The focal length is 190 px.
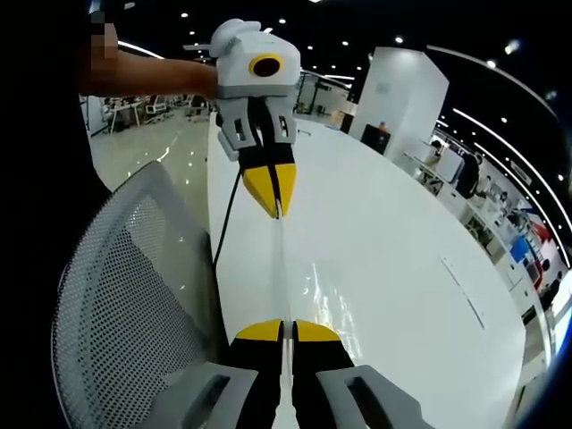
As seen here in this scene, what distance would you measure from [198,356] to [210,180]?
1.324ft

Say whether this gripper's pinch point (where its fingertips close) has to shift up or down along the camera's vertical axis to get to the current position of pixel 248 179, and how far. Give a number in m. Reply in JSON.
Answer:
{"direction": "up", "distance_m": 0.098}

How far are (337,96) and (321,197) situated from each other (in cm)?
586.3

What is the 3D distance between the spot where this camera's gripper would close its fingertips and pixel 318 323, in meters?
0.14

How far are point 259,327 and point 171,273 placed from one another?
0.20 meters

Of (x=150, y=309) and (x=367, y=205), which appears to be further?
(x=367, y=205)

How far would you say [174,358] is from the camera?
0.14 m

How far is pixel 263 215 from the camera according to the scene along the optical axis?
389 millimetres

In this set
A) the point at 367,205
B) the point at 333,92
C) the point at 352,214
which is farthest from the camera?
the point at 333,92

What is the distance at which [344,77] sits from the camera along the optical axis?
414.5 centimetres

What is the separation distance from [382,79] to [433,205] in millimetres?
2515

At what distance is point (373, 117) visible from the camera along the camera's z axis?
2.29 metres

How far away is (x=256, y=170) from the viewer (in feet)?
0.51

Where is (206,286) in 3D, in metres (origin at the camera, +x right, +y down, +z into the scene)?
(-0.118, 0.084, 0.253)

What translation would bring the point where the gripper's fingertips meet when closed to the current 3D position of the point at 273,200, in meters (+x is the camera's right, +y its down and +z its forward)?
(-0.023, -0.080, 0.032)

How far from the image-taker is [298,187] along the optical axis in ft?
1.68

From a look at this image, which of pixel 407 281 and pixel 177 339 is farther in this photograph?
pixel 407 281

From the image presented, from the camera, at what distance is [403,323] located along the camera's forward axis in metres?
0.26

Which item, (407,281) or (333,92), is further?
(333,92)

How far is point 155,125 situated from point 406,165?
5.58m

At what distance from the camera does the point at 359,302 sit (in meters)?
0.28

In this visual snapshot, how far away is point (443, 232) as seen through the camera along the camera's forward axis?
1.836 feet

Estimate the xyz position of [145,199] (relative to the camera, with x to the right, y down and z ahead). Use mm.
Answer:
(-183, -39, 193)

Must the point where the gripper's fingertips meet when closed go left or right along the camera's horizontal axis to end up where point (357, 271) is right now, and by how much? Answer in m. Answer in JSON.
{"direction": "right", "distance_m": 0.121}

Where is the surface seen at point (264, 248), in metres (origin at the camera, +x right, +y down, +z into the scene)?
(-0.039, 0.032, 0.324)

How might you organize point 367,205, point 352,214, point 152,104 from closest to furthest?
point 352,214 → point 367,205 → point 152,104

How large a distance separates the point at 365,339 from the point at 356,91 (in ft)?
12.36
